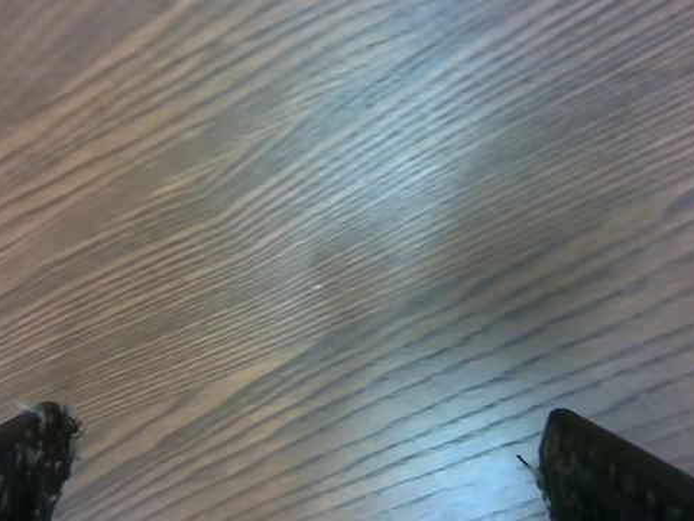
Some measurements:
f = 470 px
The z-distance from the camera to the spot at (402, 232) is 200 mm.
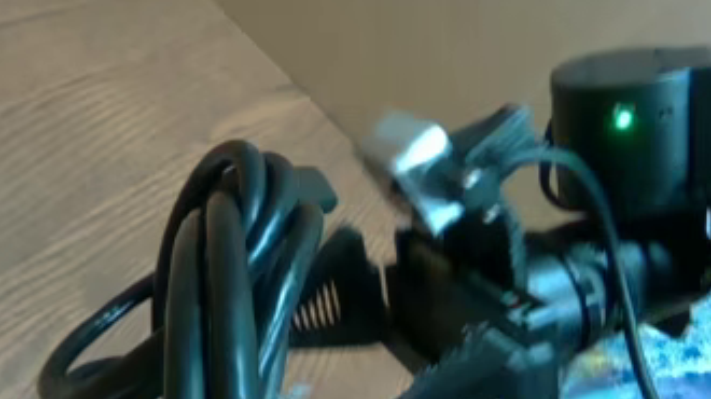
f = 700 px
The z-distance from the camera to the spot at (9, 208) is 505 mm.
